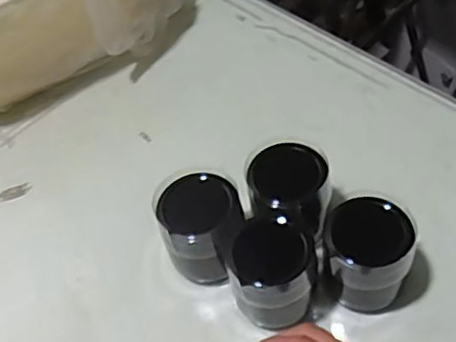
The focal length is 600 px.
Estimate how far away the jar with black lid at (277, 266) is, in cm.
45.2
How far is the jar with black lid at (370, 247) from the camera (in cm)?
45.3
